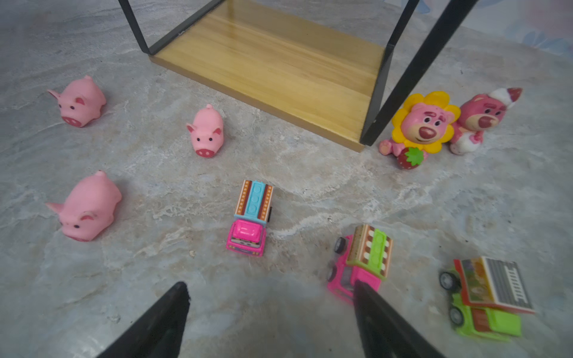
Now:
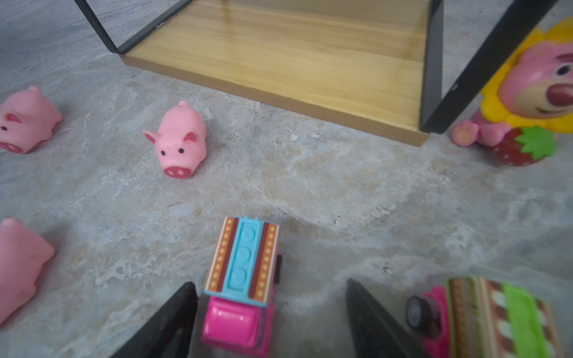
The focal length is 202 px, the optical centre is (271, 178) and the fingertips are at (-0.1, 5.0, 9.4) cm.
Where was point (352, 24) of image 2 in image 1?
[329, 59]
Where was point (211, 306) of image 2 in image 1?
[237, 223]
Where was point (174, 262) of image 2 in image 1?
[204, 208]
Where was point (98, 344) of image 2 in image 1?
[161, 249]
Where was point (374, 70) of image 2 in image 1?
[339, 97]
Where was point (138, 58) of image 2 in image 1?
[165, 61]
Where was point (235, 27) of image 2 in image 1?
[242, 45]
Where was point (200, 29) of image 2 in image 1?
[214, 42]
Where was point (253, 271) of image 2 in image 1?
[260, 206]
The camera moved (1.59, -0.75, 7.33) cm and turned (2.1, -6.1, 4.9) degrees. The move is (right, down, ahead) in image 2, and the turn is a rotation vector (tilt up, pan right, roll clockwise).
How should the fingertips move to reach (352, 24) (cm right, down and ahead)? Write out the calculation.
Match in image 1: (329, 59)
Lens distortion: small
Corrected for the turn = (329, 59) rotated by (-2.1, 6.1, -4.9) degrees = (341, 59)
Shift in y = 59 − 24 = 35 px
Pixels from centre = 59 − 178 = -119 px
Depth = (focal length × move down − pixels from centre × move ahead) ÷ shift = (202 × (-0.75) − (-119) × 7.33) ÷ 35 = (-151.5 − (-872.27)) ÷ 35 = 720.77 ÷ 35 = 20.6 cm
Right of the camera ≈ 8.4 cm
Down from the camera ≈ -14.8 cm
Offset = (right, down, depth) − fingertips = (8.4, -14.8, 20.6) − (-0.1, 5.0, 9.4) = (8.5, -19.8, 11.2) cm
Is that point where the fingertips would close? no
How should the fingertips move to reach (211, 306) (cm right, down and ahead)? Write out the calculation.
Match in image 1: (237, 223)
Lens distortion: small
Corrected for the turn = (237, 223) rotated by (-2.1, 6.1, -4.9) degrees = (263, 232)
Shift in y = 232 − 306 = -74 px
Pixels from centre = 232 − 178 = 54 px
Depth = (focal length × move down − pixels from centre × move ahead) ÷ shift = (202 × (-0.75) − 54 × 7.33) ÷ (-74) = (-151.5 − 395.82) ÷ (-74) = -547.32 ÷ (-74) = 7.4 cm
Right of the camera ≈ -2.2 cm
Down from the camera ≈ 4.4 cm
Offset = (right, down, depth) − fingertips = (-2.2, 4.4, 7.4) − (-0.1, 5.0, 9.4) = (-2.1, -0.6, -2.0) cm
Is that point where the fingertips would close? maybe
